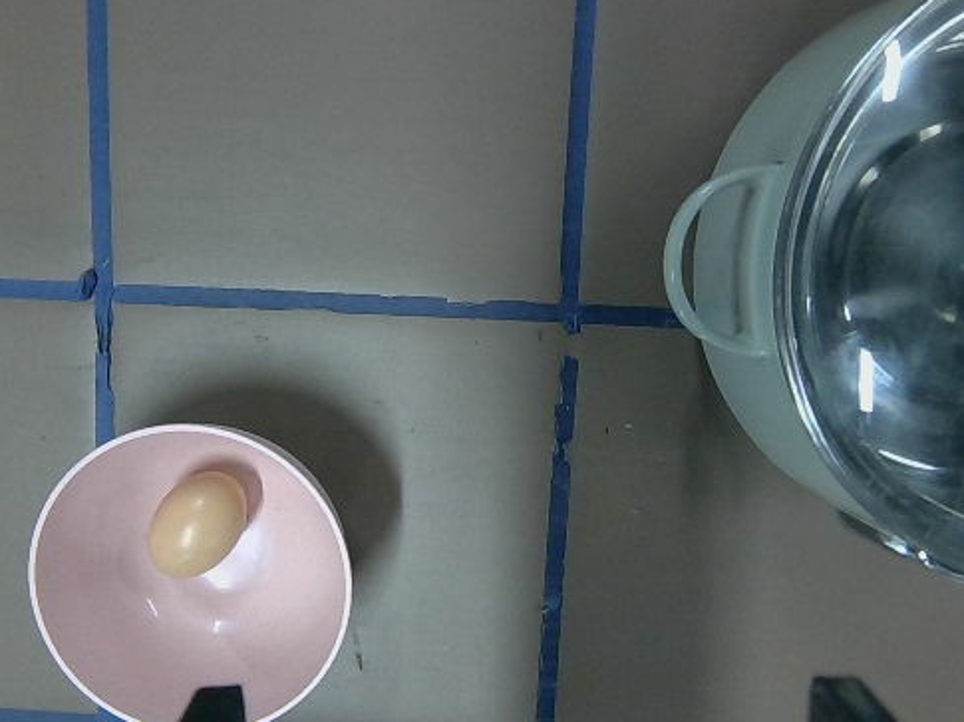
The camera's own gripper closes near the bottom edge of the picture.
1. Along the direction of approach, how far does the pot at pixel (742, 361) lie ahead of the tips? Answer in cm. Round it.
About 23 cm.
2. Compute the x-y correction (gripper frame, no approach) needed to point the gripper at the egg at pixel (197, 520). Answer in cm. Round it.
Move the gripper 14 cm to the left and 5 cm down.
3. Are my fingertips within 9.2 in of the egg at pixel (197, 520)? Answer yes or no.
No
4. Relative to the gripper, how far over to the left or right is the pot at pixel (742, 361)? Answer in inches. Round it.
It comes to 4 in to the right.
